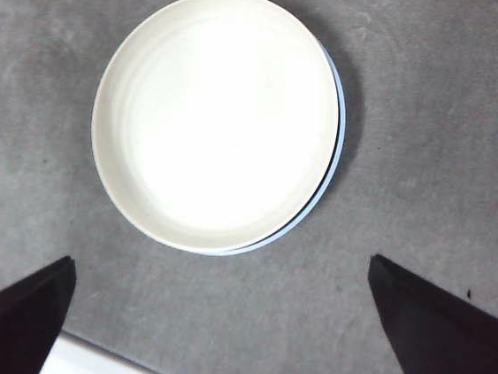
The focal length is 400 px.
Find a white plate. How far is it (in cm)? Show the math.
Pixel: (216, 124)
Edges: (143, 230), (288, 13)
Size in pixels = √((288 - 143)² + (230 - 13)²) = 261 px
True size ≈ 20.3 cm
Distance = focal length × true size / size in pixels = 400 × 20.3 / 261 = 31.1 cm
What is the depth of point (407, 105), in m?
0.289
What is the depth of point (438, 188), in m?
0.274
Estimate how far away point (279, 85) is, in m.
0.324
